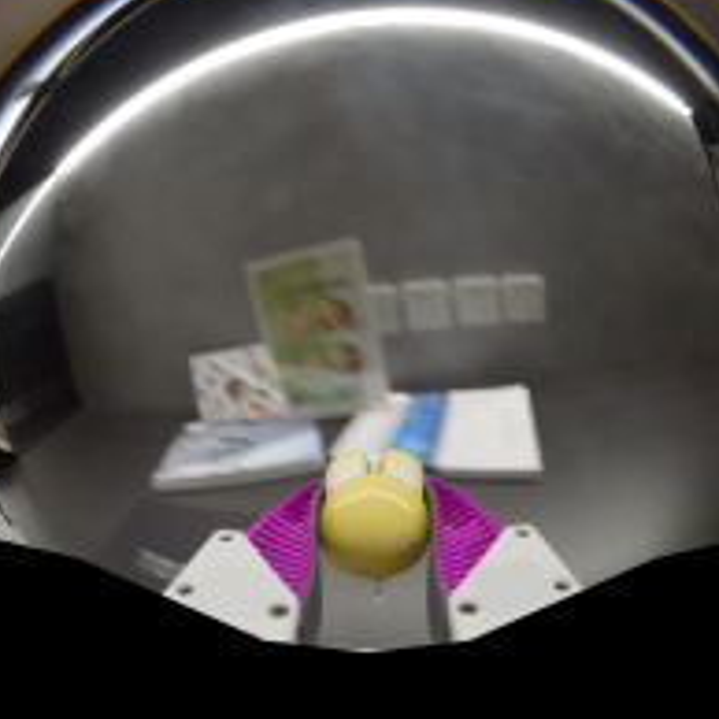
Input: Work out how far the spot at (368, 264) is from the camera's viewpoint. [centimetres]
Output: 61.3
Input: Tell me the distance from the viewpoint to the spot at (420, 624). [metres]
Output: 0.213
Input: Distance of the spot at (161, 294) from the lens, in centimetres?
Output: 68.1
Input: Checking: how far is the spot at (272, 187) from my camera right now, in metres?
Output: 0.583
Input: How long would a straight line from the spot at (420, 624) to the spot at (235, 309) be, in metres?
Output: 0.662
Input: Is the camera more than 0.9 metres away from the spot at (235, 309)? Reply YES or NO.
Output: NO
